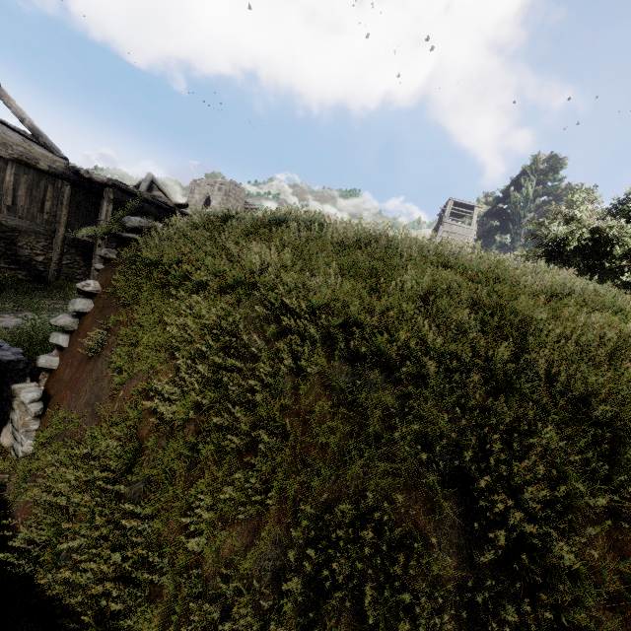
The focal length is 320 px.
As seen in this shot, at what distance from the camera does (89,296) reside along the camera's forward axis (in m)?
4.23

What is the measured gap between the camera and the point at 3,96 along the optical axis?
14.0 metres

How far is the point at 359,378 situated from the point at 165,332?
1.91 metres

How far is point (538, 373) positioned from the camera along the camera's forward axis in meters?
1.74

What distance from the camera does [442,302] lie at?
7.35ft

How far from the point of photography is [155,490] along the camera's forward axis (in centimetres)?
207

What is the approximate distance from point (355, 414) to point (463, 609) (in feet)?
3.28

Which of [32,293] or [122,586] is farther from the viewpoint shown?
[32,293]

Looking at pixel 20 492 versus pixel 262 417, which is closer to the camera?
pixel 262 417

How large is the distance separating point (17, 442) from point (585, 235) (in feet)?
46.2

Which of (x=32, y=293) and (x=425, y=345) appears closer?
(x=425, y=345)

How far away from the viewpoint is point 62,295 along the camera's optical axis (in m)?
11.7

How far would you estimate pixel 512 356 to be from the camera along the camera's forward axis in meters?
2.00

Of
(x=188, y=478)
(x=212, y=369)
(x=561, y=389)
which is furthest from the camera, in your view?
(x=212, y=369)

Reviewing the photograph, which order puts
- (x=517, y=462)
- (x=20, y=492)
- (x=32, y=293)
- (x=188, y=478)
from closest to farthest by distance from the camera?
(x=517, y=462) < (x=188, y=478) < (x=20, y=492) < (x=32, y=293)

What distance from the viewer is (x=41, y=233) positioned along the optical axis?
42.2 ft

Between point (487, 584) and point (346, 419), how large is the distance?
3.24 ft

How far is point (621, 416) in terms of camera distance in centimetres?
162

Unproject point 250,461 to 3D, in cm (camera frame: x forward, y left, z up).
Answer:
(203, 42, -94)

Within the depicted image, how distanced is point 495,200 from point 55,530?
134 ft

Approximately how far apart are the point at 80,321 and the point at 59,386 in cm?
84

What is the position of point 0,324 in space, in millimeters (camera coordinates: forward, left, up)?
(7016, 7005, -208)

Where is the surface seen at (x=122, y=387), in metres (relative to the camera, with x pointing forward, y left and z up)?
(2.90, 1.77, -0.67)
